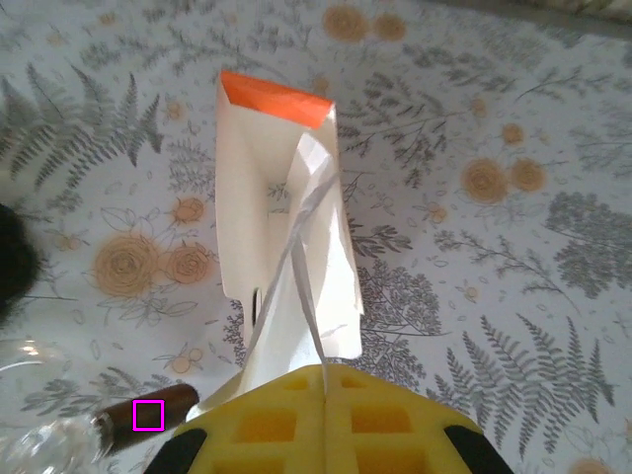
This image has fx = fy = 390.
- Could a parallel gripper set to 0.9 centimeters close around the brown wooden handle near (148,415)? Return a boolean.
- false
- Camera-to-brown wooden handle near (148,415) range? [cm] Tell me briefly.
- Approximately 18.7 centimeters.
